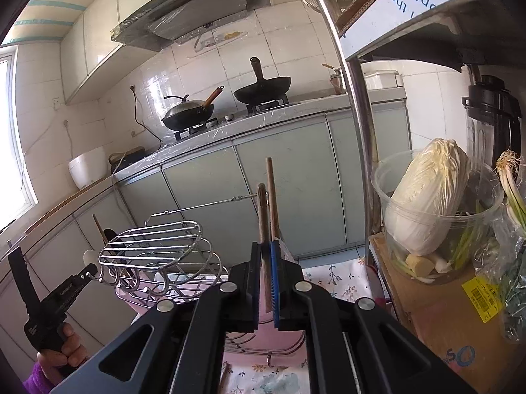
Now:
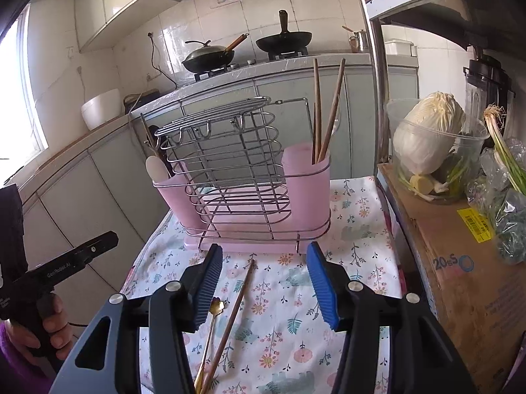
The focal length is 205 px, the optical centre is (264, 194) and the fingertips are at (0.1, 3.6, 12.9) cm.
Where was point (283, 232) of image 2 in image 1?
[251, 349]
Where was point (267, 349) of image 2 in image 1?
out of view
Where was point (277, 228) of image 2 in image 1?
[244, 346]
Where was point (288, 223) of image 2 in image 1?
[254, 343]
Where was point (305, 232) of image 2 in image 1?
[275, 350]
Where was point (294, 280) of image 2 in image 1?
[268, 388]
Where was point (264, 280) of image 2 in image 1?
[238, 386]
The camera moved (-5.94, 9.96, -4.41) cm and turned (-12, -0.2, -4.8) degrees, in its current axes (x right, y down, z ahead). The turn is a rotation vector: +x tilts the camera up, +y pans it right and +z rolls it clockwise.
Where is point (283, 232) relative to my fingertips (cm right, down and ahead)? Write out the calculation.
Same point in image 1: (251, 349)
Lens distortion: too large to triangulate
Depth ~ 31.0 cm
Right of the camera = (x - centre x) * depth / focal length = (283 - 264) * 31.0 / 205 = 2.9 cm
Down from the camera = (y - centre y) * depth / focal length = (232 - 194) * 31.0 / 205 = 5.7 cm
From the fingertips = (right, down, depth) - fingertips = (2.9, 5.7, 31.0) - (0.1, 3.6, 12.9) = (2.8, 2.1, 18.1) cm
Between the fingers? no
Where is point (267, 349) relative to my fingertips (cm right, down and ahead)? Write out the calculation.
Same point in image 1: out of view, so can't triangulate
Depth ~ 20.8 cm
Right of the camera ~ 0.3 cm
Down from the camera ~ 19.9 cm
From the fingertips = (right, down, depth) - fingertips = (0.3, 19.9, 20.8) - (0.1, 3.6, 12.9) = (0.2, 16.3, 7.9) cm
Between the fingers? no
